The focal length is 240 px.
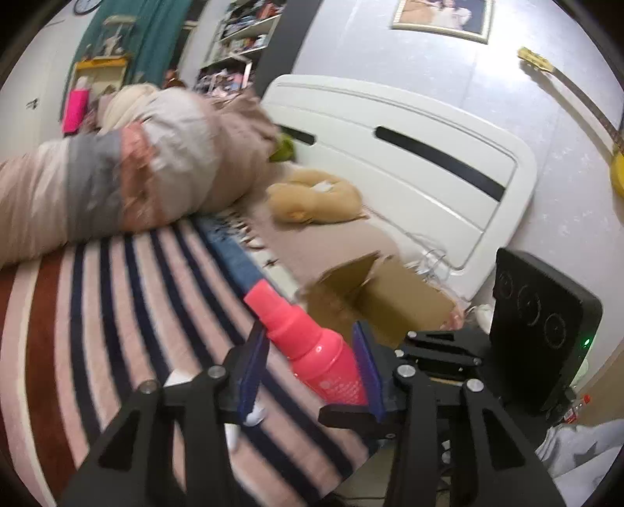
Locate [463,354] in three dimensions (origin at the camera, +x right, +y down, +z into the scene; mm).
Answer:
(114, 67, 143)

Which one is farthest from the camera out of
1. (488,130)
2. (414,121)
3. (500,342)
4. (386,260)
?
(414,121)

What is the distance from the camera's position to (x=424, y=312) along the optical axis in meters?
0.350

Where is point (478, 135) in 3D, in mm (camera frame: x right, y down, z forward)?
(546, -419, 555)

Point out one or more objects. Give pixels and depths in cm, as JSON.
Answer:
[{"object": "open cardboard box", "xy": [397, 300], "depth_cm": 37.3}, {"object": "tan plush toy", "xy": [315, 199], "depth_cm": 61.2}, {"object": "spray bottle", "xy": [312, 343], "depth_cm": 11.5}, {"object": "white headboard", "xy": [409, 163], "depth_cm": 73.9}, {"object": "striped blanket", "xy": [117, 331], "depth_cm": 27.9}]

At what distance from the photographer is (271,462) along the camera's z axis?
0.712 ft

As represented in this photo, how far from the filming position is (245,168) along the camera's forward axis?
0.608 metres

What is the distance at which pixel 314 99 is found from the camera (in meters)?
0.980

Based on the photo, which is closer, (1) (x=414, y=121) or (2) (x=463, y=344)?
(2) (x=463, y=344)

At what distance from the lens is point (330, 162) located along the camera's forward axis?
3.147 ft

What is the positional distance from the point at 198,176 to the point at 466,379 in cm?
60.6

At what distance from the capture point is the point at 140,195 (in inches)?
17.71

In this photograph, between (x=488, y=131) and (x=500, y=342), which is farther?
(x=488, y=131)

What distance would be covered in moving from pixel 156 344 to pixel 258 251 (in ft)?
1.157

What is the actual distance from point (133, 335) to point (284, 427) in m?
0.269

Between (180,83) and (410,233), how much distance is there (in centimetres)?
245.1

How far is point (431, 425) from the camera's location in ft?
0.171

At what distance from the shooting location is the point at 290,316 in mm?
112
